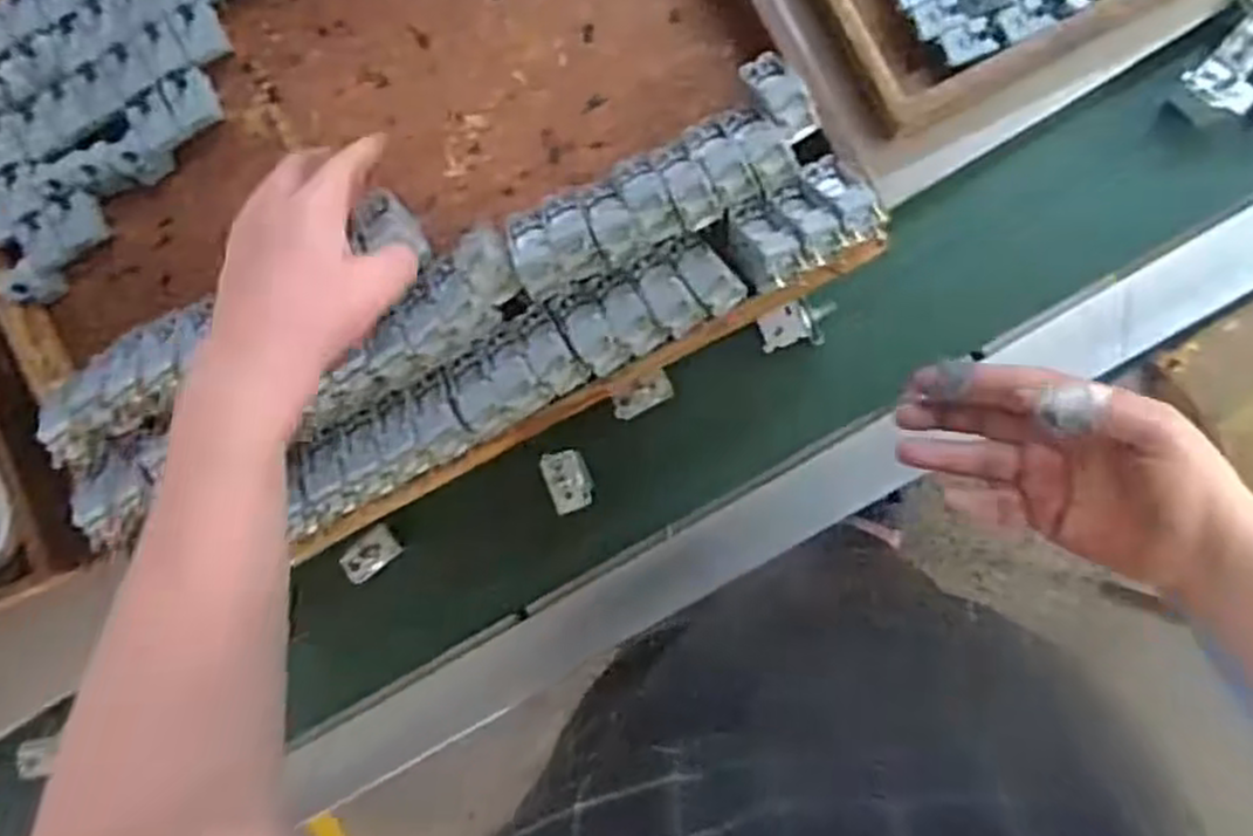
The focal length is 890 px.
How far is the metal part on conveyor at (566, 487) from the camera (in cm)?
61.8
